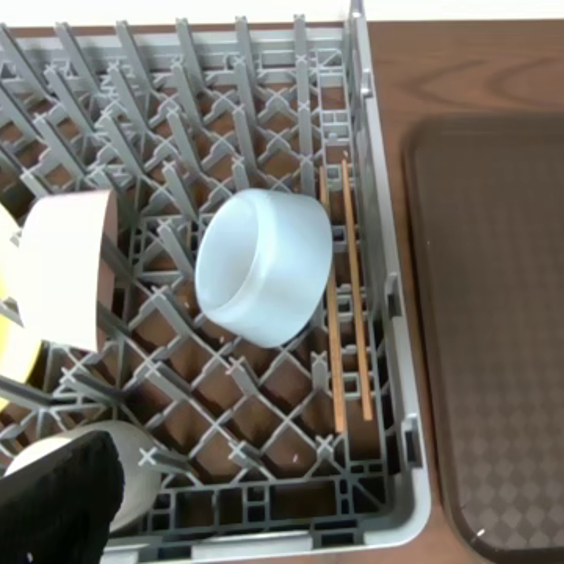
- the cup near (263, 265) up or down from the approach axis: Down.
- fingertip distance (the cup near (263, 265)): 239mm.
